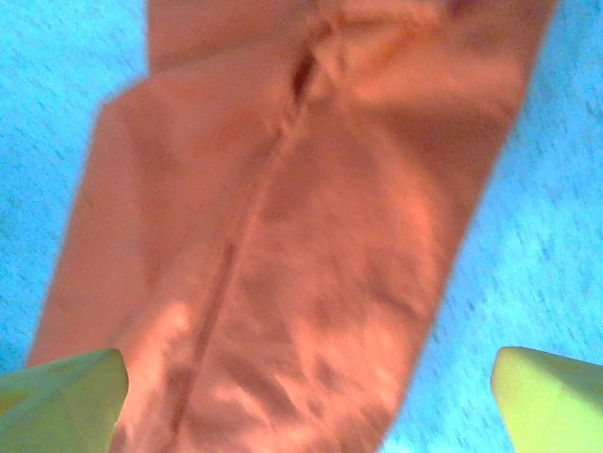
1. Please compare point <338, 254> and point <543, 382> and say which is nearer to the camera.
Point <543, 382>.
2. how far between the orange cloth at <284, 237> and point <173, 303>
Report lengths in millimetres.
79 mm.
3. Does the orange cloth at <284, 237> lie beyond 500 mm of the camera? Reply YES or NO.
NO.
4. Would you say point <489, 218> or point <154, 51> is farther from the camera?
Point <154, 51>.
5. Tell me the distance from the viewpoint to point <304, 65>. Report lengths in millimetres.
203 mm.
